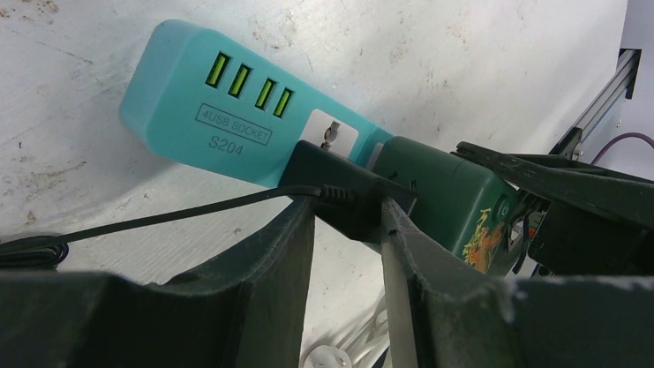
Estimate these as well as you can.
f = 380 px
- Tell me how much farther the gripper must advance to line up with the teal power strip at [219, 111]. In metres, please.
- 0.02 m
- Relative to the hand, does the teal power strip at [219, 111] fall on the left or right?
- Left
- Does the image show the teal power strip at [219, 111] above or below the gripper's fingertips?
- Above
